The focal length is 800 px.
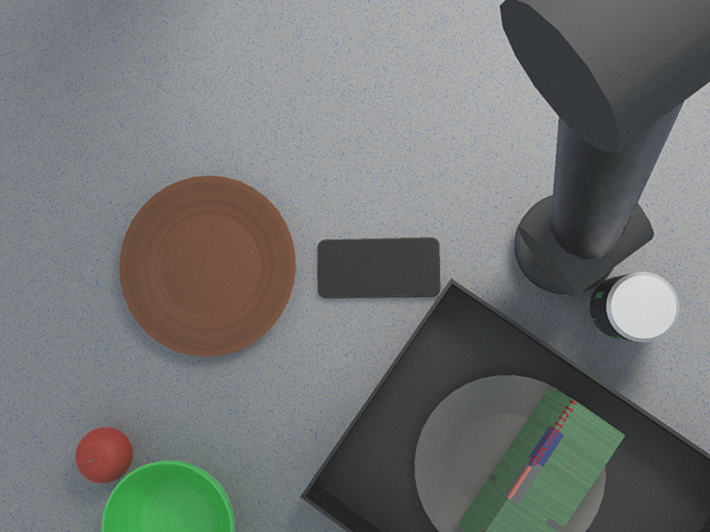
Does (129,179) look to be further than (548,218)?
Yes

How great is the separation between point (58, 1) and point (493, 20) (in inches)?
22.32

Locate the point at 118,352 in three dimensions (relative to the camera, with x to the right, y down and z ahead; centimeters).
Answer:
(-30.0, 11.0, 101.1)

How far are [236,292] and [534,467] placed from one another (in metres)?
0.41

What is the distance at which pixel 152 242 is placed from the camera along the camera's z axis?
1004 millimetres

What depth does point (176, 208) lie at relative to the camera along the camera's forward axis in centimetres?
100.2

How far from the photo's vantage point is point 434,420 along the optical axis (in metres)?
0.94

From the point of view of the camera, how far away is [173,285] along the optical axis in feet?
3.29

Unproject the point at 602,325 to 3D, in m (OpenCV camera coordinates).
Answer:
(0.279, 0.068, 0.899)

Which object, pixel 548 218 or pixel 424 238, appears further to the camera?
pixel 424 238

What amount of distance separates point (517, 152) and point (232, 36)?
0.39m

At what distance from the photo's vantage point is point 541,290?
0.95m

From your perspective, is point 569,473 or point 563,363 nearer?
point 569,473

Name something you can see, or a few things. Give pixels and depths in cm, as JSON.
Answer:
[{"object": "phone", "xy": [379, 268], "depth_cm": 97.0}, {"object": "can", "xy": [635, 307], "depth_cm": 83.4}, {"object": "plate", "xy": [207, 266], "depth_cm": 100.0}]

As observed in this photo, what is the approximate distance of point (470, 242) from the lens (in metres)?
0.97

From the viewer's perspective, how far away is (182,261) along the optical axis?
3.294ft

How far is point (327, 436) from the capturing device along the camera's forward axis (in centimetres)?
97.3

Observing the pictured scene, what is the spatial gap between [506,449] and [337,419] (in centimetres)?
20.5
